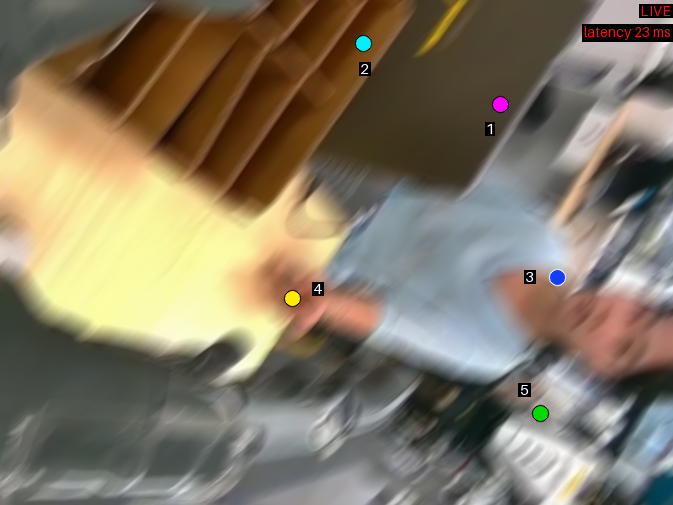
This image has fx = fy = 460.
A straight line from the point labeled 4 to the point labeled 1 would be 0.37m long.
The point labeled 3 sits 0.93m from the camera.
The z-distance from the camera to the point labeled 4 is 0.62m.
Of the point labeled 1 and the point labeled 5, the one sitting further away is the point labeled 5.
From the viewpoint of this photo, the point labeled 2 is 0.34m away.
